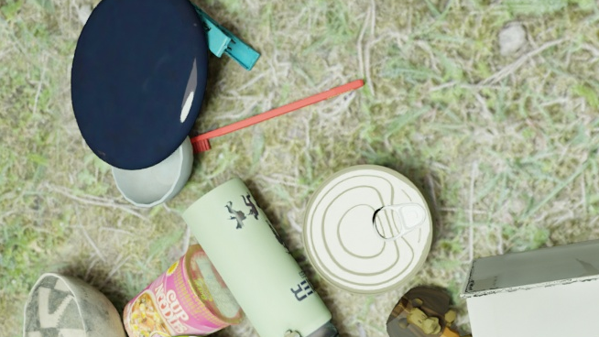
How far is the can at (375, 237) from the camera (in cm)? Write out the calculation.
Opposite edges: (301, 229), (433, 228)
Actual size ≈ 13.3 cm
Size in the image = √((433 - 301)² + (229 - 228)²) = 132 px
Focal length ≈ 840 px
Depth = focal length · actual size / size in the image = 840 · 13.3 / 132 = 84.6 cm
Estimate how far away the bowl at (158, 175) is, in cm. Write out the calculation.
Opposite edges: (116, 187), (194, 157)
Actual size ≈ 8.9 cm
Size in the image = √((194 - 116)² + (187 - 157)²) = 84 px
Depth = focal length · actual size / size in the image = 840 · 8.9 / 84 = 89.0 cm
